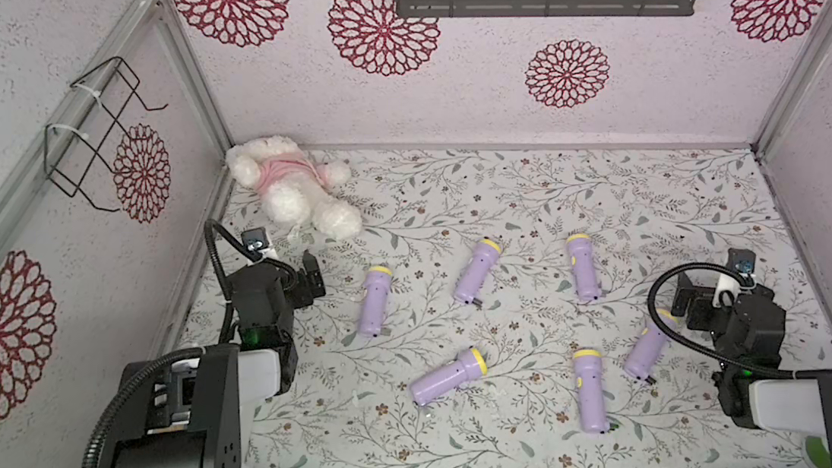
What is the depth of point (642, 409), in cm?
87.7
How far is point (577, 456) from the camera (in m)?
0.832
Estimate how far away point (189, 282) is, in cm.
106.6
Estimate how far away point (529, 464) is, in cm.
82.9
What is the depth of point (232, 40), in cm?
107.3
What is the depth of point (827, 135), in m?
1.068
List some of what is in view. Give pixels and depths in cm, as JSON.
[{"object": "purple flashlight", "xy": [474, 365], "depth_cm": 88.6}, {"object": "purple flashlight", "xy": [580, 247], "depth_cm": 104.5}]
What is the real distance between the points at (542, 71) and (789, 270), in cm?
59.7
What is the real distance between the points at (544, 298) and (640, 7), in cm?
50.9
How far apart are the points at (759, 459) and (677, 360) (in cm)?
17.5
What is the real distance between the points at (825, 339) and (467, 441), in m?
0.623
